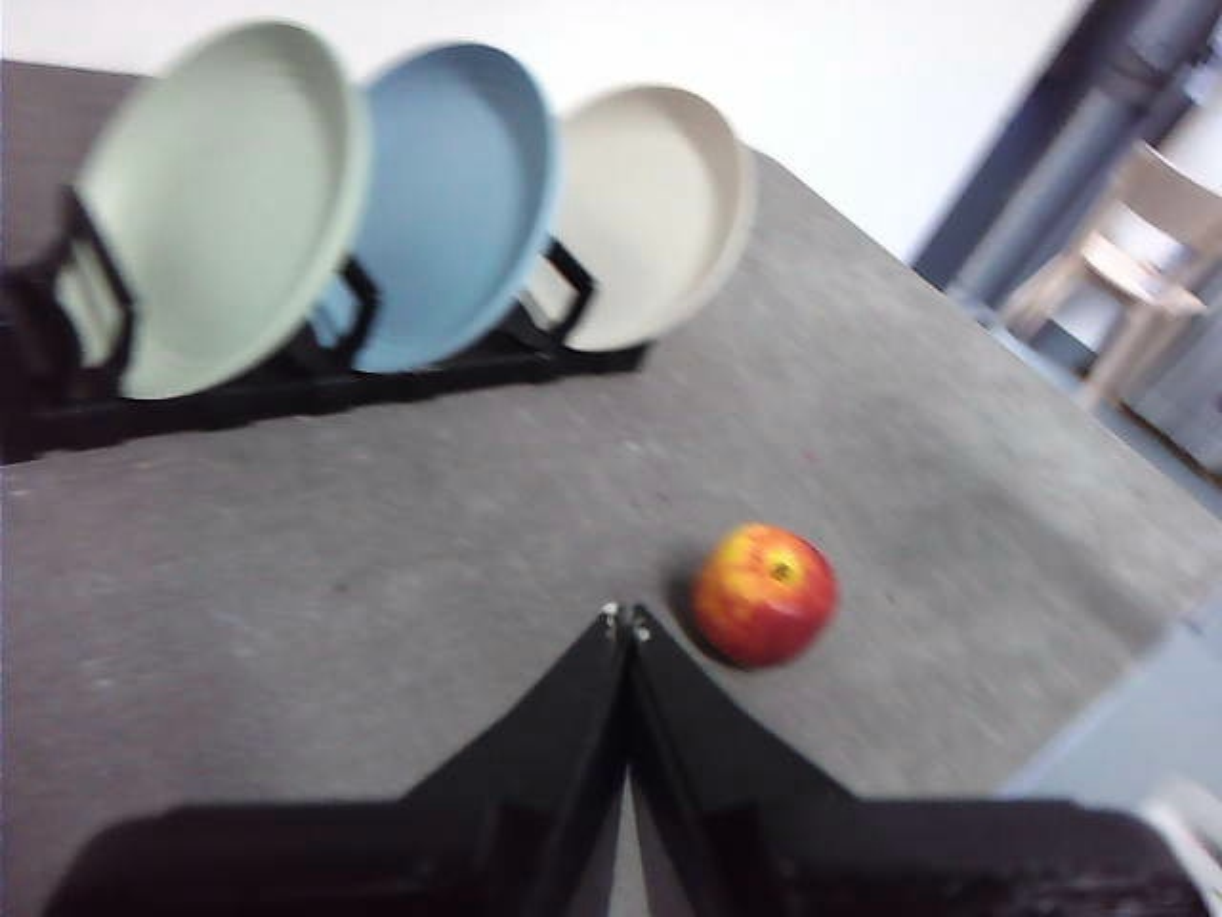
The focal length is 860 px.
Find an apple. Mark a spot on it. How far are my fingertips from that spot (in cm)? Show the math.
Where the fingertips would meet: pixel (624, 634), depth ≈ 13.3 cm
Apple: pixel (764, 595), depth ≈ 44.5 cm
Forward = object depth − fingertip depth = 44.5 − 13.3 = 31.2 cm
Right of the fingertips ≈ 7.2 cm
Down from the fingertips ≈ 4.3 cm
Total distance = √(forward² + right² + down²) = √(31.2² + 7.2² + 4.3²) = 32.3 cm
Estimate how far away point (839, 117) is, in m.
1.250
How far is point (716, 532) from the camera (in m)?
0.563
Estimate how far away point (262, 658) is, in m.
0.382
